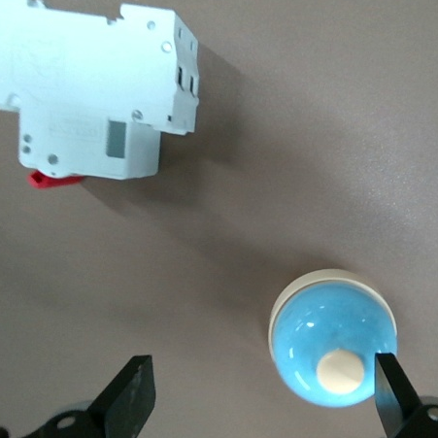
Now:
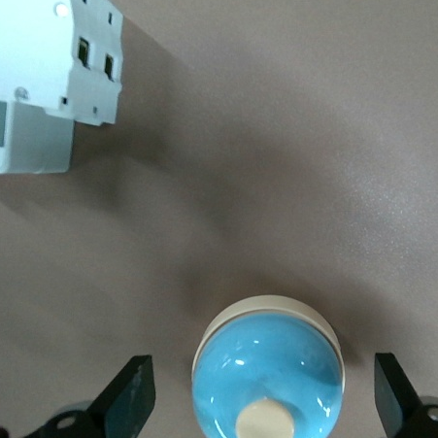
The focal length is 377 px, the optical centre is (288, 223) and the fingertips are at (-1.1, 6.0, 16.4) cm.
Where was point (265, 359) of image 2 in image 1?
[332, 319]
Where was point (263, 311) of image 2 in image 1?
[326, 281]
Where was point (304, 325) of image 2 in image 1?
[360, 291]
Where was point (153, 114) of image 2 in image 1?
[225, 121]
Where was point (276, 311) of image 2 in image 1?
[336, 281]
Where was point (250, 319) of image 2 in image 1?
[315, 289]
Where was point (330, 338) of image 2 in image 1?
[382, 299]
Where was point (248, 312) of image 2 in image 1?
[313, 283]
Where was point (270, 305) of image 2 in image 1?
[331, 276]
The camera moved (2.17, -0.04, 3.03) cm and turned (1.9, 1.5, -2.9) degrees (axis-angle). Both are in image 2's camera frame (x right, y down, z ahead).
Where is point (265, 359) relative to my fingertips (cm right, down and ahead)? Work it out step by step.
In image 1: (332, 319)
Lens distortion: small
With the camera's turn undone = (332, 319) rotated by (-1.9, -1.5, 2.9) degrees = (317, 334)
Shift in x = 317 − 265 = 52 px
Pixels from centre = 317 − 288 = 29 px
Depth = (focal length × move right − pixels from centre × move ahead) ÷ shift = (377 × 2.17 − 29 × 3.03) ÷ 52 = (818.09 − 87.87) ÷ 52 = 730.22 ÷ 52 = 14.0 cm
Right of the camera = (x − centre x) × depth ÷ focal length = (265 − 288) × 14.0 ÷ 377 = -0.9 cm
Down from the camera = (y − centre y) × depth ÷ focal length = (359 − 223) × 14.0 ÷ 377 = 5.1 cm
From the fingertips = (right, down, depth) − fingertips = (-0.9, 5.1, 14.0) − (-1.1, 6.0, 16.4) = (0.2, -0.9, -2.4) cm
If I closed now, would that point be between the fingertips? maybe
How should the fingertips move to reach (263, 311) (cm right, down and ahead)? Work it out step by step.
In image 1: (326, 281)
Lens distortion: small
With the camera's turn undone = (326, 281) rotated by (-1.9, -1.5, 2.9) degrees = (313, 295)
Shift in x = 313 − 263 = 50 px
Pixels from centre = 313 − 288 = 25 px
Depth = (focal length × move right − pixels from centre × move ahead) ÷ shift = (377 × 2.17 − 25 × 3.03) ÷ 50 = (818.09 − 75.75) ÷ 50 = 742.34 ÷ 50 = 14.8 cm
Right of the camera = (x − centre x) × depth ÷ focal length = (263 − 288) × 14.8 ÷ 377 = -1.0 cm
Down from the camera = (y − centre y) × depth ÷ focal length = (311 − 223) × 14.8 ÷ 377 = 3.5 cm
From the fingertips = (right, down, depth) − fingertips = (-1.0, 3.5, 14.8) − (-1.1, 6.0, 16.4) = (0.1, -2.5, -1.6) cm
If I closed now, would that point be between the fingertips? no
